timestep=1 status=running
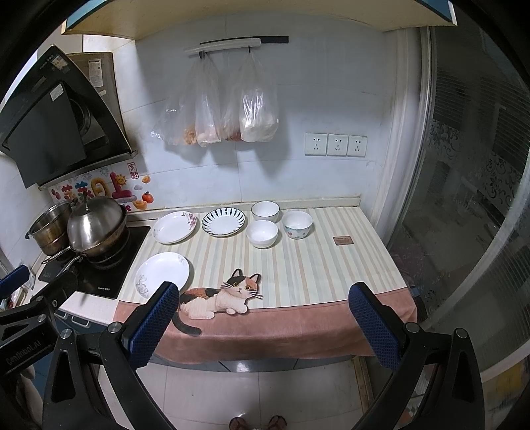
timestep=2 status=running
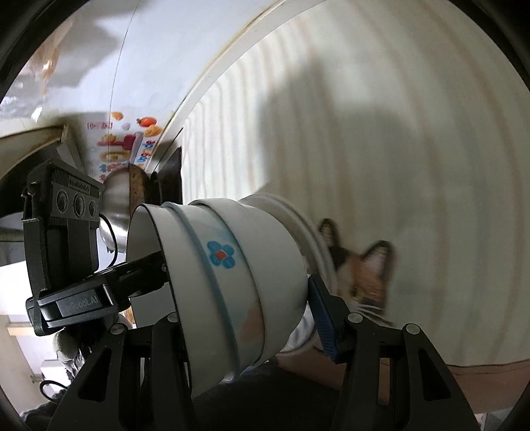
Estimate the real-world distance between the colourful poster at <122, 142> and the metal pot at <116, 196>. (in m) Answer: around 0.246 m
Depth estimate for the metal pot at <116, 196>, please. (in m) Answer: around 0.505 m
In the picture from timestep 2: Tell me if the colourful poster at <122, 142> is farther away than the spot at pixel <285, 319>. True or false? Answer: true
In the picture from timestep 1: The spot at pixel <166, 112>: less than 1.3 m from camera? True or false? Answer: true
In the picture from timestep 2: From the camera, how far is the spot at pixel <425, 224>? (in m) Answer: around 0.137 m
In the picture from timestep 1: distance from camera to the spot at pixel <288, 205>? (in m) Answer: around 0.970 m
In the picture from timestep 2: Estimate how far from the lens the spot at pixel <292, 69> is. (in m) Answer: around 0.225 m
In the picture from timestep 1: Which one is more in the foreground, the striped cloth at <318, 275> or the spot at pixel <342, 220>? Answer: the striped cloth at <318, 275>
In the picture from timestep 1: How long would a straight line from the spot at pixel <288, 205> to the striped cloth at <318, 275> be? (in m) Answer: around 0.399 m
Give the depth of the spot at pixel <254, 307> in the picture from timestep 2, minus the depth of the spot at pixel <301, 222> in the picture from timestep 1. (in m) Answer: -0.764 m
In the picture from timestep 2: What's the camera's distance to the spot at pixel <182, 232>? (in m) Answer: around 0.088 m
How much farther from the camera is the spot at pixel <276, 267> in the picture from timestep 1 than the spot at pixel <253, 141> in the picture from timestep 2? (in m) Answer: 0.414 m
